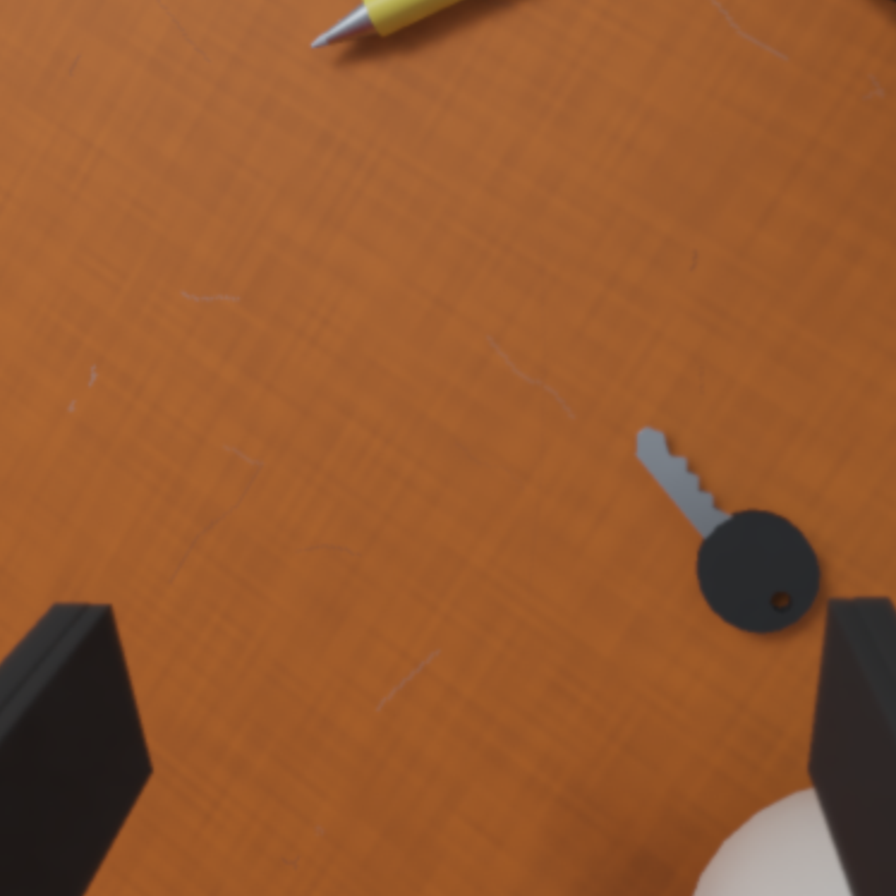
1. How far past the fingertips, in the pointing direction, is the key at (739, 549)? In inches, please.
2.3
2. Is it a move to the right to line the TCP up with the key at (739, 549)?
Yes.
